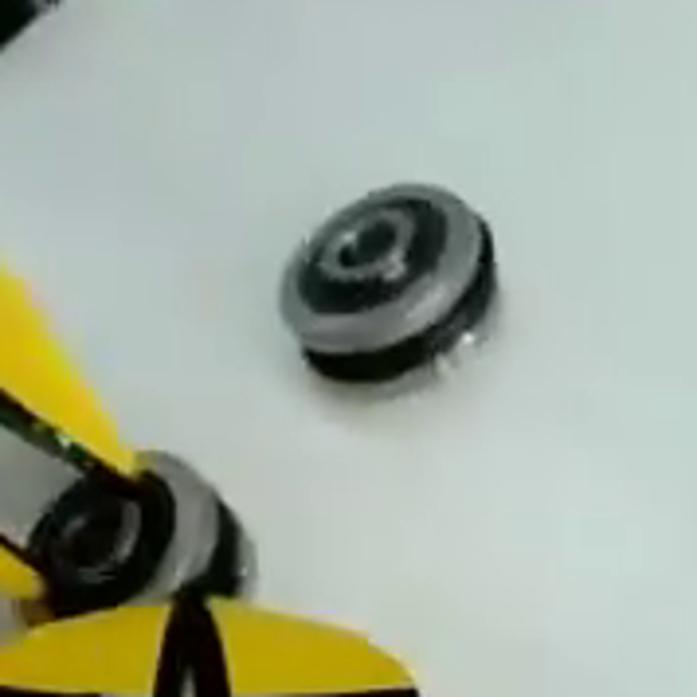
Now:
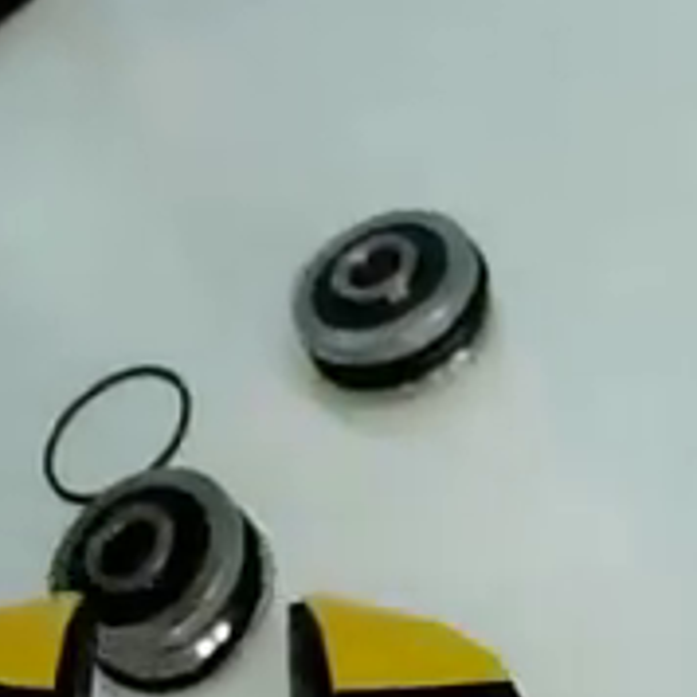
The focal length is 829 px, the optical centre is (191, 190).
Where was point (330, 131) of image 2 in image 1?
[325, 121]
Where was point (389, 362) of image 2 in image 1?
[385, 348]
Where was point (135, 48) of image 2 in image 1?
[133, 58]
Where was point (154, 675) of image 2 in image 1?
hidden
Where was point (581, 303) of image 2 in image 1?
[590, 277]
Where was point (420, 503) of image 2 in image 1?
[418, 499]
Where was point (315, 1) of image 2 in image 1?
out of view
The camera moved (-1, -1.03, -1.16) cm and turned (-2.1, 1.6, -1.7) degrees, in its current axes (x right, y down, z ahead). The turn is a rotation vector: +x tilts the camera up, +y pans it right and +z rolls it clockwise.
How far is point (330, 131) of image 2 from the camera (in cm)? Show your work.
Same point in image 1: (325, 121)
Lens distortion: small
With the camera's turn undone = (325, 121) rotated by (2.1, -1.6, 1.7) degrees = (304, 94)
Disparity in y = 94 - 131 = -37 px
Pixels from centre = 94 - 190 = -96 px
Depth = (focal length × move down - pixels from centre × move ahead) / disparity = (829 × (-1.03) - (-96) × (-1.16)) / (-37) = (-853.87 - 111.36) / (-37) = -965.23 / (-37) = 26.1 cm
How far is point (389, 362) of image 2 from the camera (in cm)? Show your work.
Same point in image 1: (385, 348)
Lens distortion: too large to triangulate
Depth ≈ 15.8 cm
